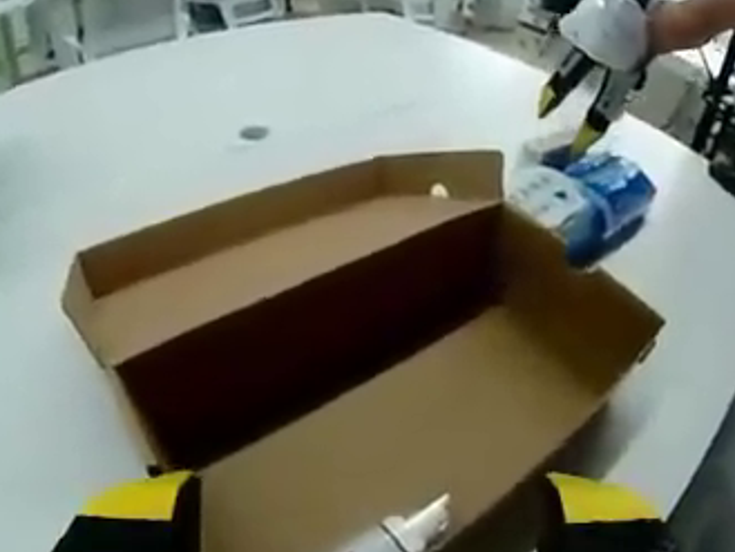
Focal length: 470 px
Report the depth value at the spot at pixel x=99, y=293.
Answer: Estimated at 12.9 in.
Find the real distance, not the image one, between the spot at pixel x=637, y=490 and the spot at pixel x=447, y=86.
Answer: Somewhere around 27.5 in.
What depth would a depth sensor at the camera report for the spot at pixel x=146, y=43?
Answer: It's 69.9 in away.
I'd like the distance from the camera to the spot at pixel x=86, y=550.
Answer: Approximately 2.7 in.
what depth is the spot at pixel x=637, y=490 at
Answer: That's 10.4 in.
